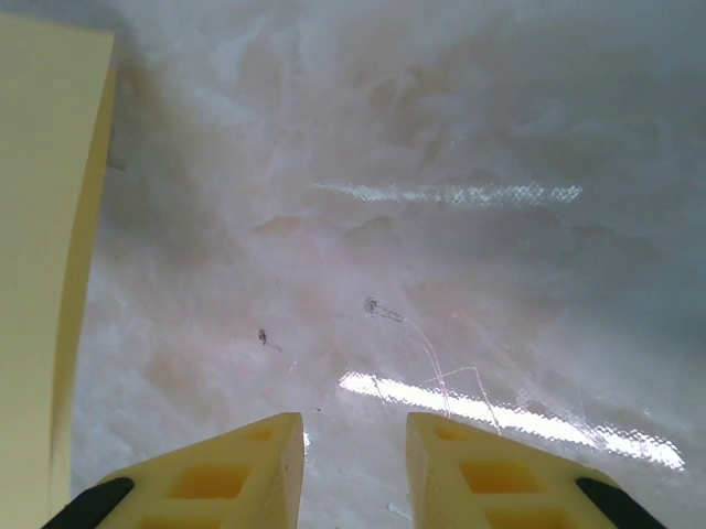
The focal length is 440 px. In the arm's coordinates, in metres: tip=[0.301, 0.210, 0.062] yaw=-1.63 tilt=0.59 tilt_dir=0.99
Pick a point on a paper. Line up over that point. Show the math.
Paper: at (44, 252)
Where the gripper would land: (436, 357)
Error right in the picture ≈ -0.109 m
Error up in the picture ≈ 0.034 m
Picture right, in the arm's axes = (cos(yaw), sin(yaw)) = (cos(-1.63), sin(-1.63)) = (-0.059, -0.998)
Picture up, in the arm's axes = (-sin(yaw), cos(yaw)) = (0.998, -0.059)
Move = error right · picture right + error up · picture up = -0.109 · (-0.059, -0.998) + 0.034 · (0.998, -0.059) = (0.040, 0.107) m
Goal = tip + move = (0.301, 0.210) + (0.040, 0.107) = (0.341, 0.317) m
Distance to move = √(0.040² + 0.107²) = 0.114 m
Lined up already (within 0.02 m)? 0.114 ≥ 0.02, so no
